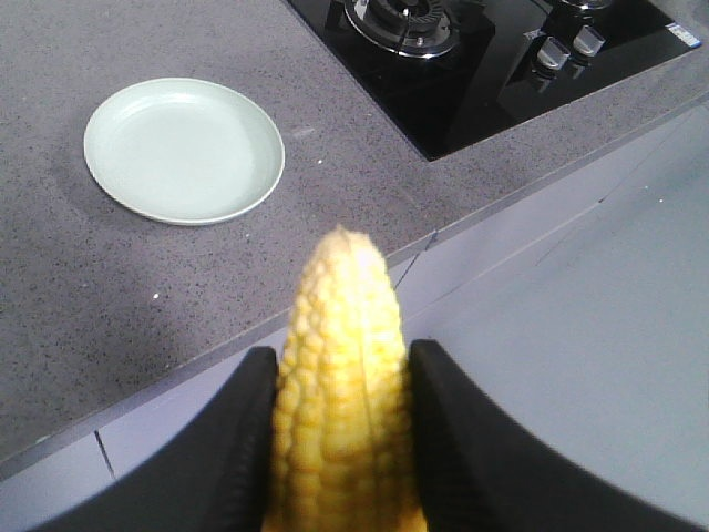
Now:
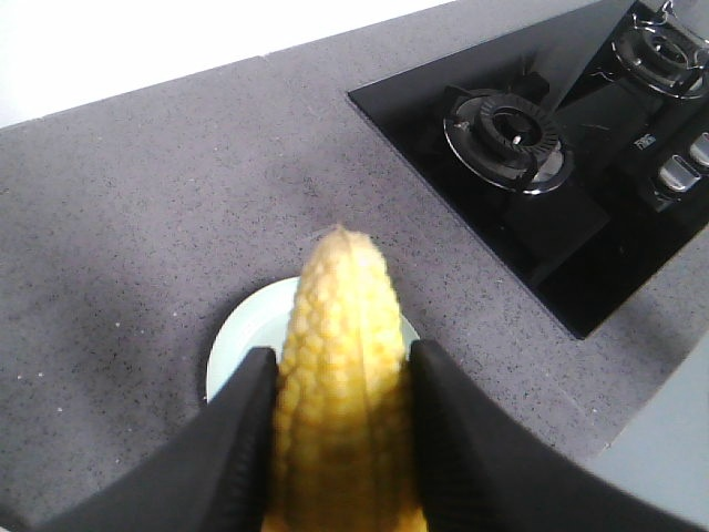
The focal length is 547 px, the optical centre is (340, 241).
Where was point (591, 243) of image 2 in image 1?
[460, 97]
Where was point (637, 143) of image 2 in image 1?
[527, 34]
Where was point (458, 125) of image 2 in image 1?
[357, 3]
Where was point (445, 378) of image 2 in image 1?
on the gripper
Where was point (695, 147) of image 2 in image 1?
[578, 39]
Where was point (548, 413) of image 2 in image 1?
[387, 204]
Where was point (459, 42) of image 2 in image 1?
out of view
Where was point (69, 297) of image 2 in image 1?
out of view
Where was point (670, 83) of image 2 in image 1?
out of view
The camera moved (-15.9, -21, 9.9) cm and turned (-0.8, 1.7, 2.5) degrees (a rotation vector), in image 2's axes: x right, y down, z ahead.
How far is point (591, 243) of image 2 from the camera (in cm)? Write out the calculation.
Same point in image 1: (460, 97)
Lens distortion: small
With the camera's turn undone = (460, 97) rotated by (0.8, -1.7, -2.5) degrees = (437, 85)
Disparity in y = 85 − 243 = -158 px
Pixels from centre = 85 − 241 = -156 px
Depth = (focal length × move down − pixels from centre × move ahead) / disparity = (547 × (-21) − (-156) × 9.9) / (-158) = (-11487 − (-1544.4)) / (-158) = -9942.6 / (-158) = 62.9 cm
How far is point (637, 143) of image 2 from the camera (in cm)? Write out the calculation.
Same point in image 1: (527, 34)
Lens distortion: small
With the camera's turn undone = (527, 34) rotated by (0.8, -1.7, -2.5) degrees = (501, 20)
Disparity in x = 501 − 637 = -136 px
Pixels from centre = 501 − 340 = 161 px
Depth = (focal length × move right − pixels from centre × move ahead) / disparity = (547 × (-15.9) − 161 × 9.9) / (-136) = (-8697.3 − 1593.9) / (-136) = -10291.2 / (-136) = 75.7 cm
